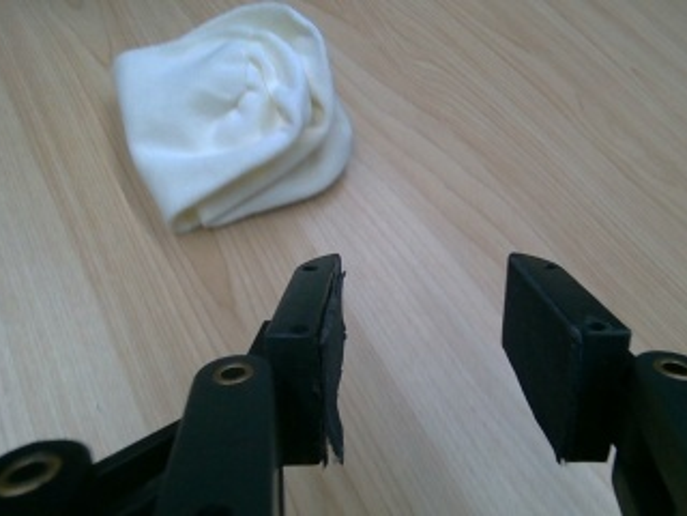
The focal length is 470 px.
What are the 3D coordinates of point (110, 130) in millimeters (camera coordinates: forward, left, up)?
(213, 101, 56)

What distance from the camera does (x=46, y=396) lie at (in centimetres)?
15.3

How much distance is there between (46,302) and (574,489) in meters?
0.192

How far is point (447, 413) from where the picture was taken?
162 millimetres

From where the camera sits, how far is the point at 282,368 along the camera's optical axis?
7.4 cm

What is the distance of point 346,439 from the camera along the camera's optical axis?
0.507 ft

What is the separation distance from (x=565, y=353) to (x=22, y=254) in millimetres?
184

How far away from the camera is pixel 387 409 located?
0.527 feet

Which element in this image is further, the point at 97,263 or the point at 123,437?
the point at 97,263

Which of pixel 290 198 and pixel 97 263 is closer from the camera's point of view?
pixel 97 263

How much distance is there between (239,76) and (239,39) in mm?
19

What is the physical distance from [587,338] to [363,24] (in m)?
0.262

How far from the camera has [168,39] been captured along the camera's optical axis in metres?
0.249

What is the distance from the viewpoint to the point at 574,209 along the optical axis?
0.725 feet

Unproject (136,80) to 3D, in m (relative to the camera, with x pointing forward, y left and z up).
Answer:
(0.197, 0.084, 0.072)

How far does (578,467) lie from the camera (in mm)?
156

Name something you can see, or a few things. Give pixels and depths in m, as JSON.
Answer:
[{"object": "cloth", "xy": [232, 115], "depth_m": 0.189}]

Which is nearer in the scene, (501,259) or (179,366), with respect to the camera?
(179,366)
